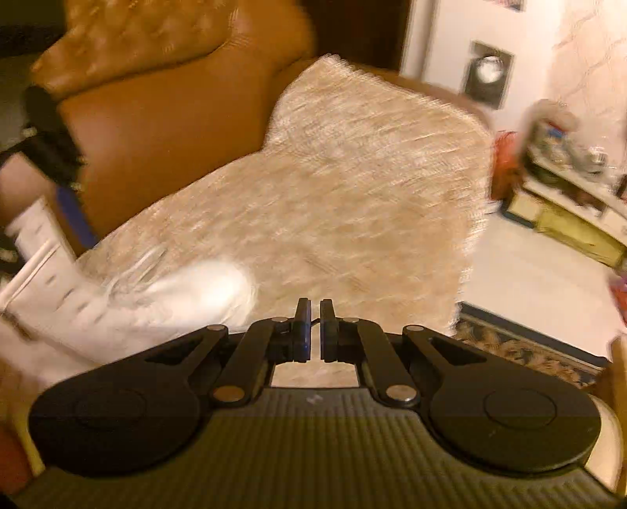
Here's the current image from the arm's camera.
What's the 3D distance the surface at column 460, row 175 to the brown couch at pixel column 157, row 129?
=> Approx. 0.618 m.
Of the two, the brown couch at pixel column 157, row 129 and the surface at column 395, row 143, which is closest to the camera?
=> The brown couch at pixel column 157, row 129.
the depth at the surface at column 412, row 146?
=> Approx. 0.568 m.
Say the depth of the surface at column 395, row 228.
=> Approx. 0.494 m.
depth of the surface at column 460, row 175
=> Approx. 0.554 m.
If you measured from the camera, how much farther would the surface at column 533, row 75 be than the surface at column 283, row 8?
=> Approx. 0.448 m.
